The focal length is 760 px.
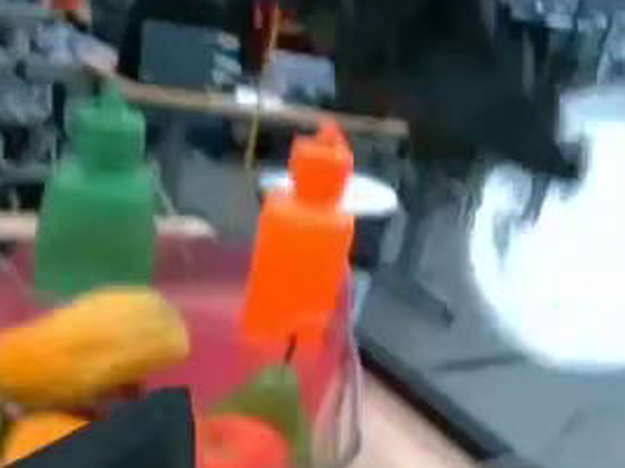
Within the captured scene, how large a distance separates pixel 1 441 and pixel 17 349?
2.88 inches

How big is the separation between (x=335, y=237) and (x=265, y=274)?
62 mm

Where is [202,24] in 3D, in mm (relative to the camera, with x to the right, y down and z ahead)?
(-330, -639, 2397)

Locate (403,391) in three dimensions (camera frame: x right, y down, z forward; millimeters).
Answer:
(76, 131, 613)

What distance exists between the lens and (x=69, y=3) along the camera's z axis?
2.204 m

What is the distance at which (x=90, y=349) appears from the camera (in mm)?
418

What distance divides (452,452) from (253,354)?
0.551 ft

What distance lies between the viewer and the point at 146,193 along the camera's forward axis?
56.5cm

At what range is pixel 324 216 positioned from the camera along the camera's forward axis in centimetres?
57.8

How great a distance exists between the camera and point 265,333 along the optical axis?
601 mm

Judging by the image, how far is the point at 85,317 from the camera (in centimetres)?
42.4

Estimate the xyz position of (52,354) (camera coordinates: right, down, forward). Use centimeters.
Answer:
(-14.1, 6.7, 42.1)

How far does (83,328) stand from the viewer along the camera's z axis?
1.379 ft

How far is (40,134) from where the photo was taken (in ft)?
7.513

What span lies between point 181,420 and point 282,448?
27.5 centimetres

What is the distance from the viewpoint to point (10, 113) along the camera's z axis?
2.202m
